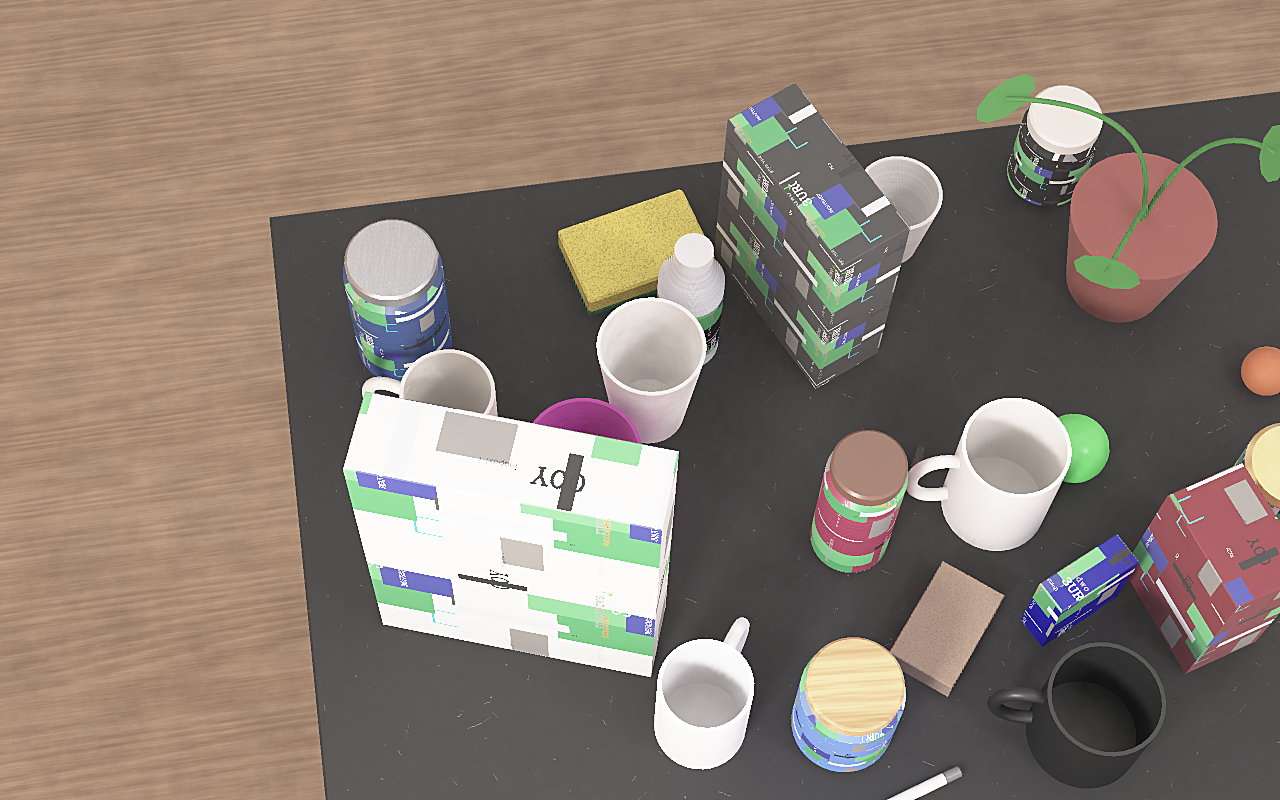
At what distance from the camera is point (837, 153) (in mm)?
1602

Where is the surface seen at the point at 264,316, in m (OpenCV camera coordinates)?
(-0.449, -0.100, 2.567)

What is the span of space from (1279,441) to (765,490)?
394mm

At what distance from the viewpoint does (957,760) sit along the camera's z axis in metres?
1.613

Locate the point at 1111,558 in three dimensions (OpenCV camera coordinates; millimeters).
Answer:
(351, 118, 1600)

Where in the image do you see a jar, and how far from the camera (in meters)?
[1054, 147], 1.743 meters

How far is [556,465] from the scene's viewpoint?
4.552 ft

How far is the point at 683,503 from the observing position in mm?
1699

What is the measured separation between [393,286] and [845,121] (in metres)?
1.205

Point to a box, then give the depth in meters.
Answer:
(513, 531), 1.422 meters

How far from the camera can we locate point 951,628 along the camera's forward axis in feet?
5.364

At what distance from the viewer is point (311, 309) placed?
176.8cm

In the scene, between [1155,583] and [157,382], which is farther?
[157,382]

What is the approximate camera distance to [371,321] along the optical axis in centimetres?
164.3

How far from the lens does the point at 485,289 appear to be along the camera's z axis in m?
1.779

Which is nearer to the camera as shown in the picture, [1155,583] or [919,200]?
[1155,583]

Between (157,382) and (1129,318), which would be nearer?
(1129,318)

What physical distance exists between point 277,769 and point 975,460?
3.173 ft

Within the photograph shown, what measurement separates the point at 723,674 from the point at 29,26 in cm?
157.3
